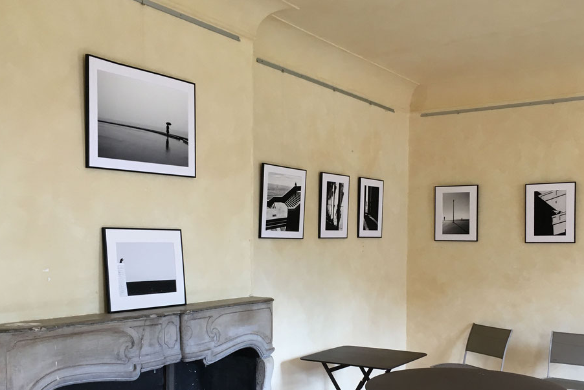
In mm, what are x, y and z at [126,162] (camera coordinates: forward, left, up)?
(3197, 926, 179)

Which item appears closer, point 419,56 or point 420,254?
point 419,56

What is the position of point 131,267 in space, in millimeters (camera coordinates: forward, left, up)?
(3159, 891, -400)

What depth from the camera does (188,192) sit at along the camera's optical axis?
3.58 m

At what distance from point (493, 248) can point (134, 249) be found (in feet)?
13.6

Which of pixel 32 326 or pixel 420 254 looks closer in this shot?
pixel 32 326

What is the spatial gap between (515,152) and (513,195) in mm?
445

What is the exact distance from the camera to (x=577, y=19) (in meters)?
4.50

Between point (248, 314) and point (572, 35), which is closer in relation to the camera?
point (248, 314)

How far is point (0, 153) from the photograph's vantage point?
2.66 m

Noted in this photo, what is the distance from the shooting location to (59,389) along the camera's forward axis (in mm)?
2790

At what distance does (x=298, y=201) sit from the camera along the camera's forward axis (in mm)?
4934

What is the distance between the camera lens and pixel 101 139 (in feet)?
10.1

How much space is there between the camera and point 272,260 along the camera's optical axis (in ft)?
15.3

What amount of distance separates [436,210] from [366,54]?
199 centimetres

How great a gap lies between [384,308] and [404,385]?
2.57 metres

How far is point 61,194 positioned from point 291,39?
261 centimetres

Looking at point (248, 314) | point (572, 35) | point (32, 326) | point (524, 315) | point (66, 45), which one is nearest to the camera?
point (32, 326)

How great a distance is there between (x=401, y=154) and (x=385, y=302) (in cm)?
167

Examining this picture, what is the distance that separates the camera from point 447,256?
248 inches

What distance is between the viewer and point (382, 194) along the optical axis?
6097mm

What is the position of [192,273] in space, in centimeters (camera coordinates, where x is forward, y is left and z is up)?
(357, 62, -49)

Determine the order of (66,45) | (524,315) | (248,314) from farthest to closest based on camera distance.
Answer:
(524,315) > (248,314) > (66,45)
